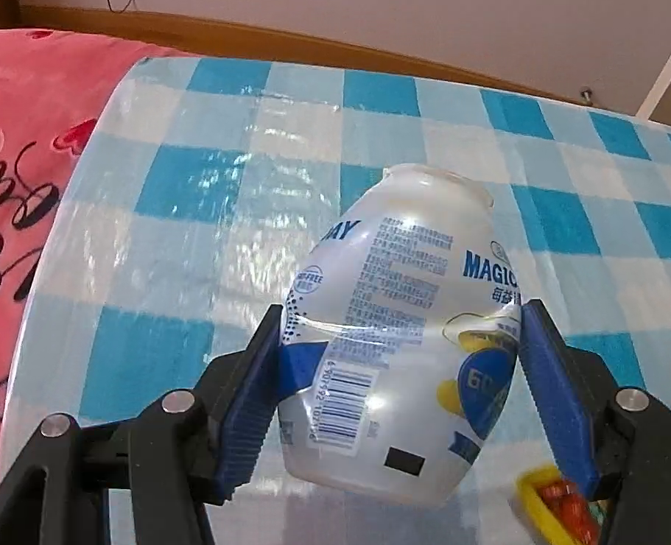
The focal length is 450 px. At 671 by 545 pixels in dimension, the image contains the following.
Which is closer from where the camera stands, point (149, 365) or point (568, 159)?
point (149, 365)

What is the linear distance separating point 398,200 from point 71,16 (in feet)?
6.08

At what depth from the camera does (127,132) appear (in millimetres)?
250

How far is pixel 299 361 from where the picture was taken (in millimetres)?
101

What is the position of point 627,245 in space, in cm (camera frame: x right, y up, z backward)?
(19.6, 1.2, -25.9)

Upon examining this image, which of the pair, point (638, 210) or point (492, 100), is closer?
point (638, 210)

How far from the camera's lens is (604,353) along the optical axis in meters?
0.21

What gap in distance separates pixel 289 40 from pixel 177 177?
126.3 cm

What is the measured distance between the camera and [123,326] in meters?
0.19

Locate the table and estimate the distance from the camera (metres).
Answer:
(634, 233), 0.267 metres

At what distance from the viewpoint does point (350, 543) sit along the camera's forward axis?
0.15 metres

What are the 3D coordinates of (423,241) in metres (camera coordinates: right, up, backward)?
(0.021, 0.007, -0.107)

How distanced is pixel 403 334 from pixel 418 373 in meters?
0.01

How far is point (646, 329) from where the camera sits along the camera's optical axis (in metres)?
0.22

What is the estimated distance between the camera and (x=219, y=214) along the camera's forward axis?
0.757 ft

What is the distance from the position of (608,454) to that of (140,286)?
0.20 metres

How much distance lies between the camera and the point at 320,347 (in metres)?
0.10

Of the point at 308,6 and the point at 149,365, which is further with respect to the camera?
the point at 308,6
